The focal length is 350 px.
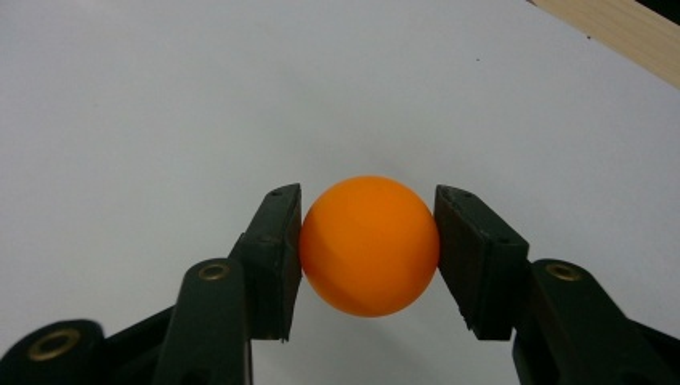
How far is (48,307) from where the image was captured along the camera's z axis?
0.156m

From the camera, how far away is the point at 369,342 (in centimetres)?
16.2

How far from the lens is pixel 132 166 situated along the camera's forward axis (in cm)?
18.1

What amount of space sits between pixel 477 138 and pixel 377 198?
0.148 meters

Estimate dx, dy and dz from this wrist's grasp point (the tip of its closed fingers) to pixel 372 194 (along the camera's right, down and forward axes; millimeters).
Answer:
(-1, -6, -36)

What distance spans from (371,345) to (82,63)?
222 mm

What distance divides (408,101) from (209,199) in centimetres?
12.5

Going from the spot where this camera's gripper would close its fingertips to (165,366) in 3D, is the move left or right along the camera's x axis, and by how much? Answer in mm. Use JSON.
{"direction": "left", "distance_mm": 31}

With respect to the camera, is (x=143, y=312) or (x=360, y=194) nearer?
(x=360, y=194)

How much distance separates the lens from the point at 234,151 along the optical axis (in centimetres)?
18.8

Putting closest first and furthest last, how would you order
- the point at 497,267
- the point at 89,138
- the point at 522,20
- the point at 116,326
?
the point at 497,267, the point at 116,326, the point at 89,138, the point at 522,20

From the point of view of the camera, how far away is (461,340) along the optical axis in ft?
0.541

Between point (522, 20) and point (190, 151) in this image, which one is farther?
point (522, 20)

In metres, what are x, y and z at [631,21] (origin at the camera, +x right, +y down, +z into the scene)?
(0.227, -0.133, 0.270)

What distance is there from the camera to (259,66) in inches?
8.17

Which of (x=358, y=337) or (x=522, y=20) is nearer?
(x=358, y=337)

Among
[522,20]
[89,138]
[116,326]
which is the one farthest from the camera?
[522,20]

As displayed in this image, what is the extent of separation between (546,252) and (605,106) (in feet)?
0.353

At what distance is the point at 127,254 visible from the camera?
0.546 feet

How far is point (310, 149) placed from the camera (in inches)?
7.55

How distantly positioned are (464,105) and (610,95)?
9.7cm

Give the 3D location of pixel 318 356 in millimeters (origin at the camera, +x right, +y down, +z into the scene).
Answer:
(-10, 75, 158)

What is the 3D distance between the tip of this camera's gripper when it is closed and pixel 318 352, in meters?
0.083

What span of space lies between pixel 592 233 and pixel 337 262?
0.577 feet

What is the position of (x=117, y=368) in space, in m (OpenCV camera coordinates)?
(-0.034, 0.027, 0.053)

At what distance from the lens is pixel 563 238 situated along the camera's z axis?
0.609 feet

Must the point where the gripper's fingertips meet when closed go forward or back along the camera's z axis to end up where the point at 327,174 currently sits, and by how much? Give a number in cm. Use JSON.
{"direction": "forward", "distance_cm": 7.5}
